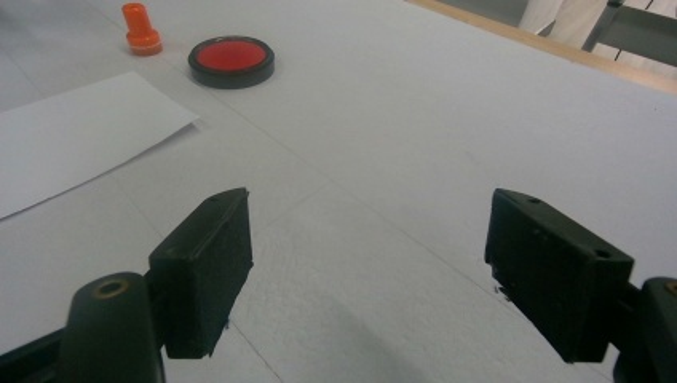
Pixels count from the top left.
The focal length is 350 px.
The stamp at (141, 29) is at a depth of 28.7 cm.
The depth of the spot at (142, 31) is 28.9 cm.
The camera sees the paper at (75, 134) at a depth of 22.2 cm.
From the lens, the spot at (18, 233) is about 16.9 cm away.
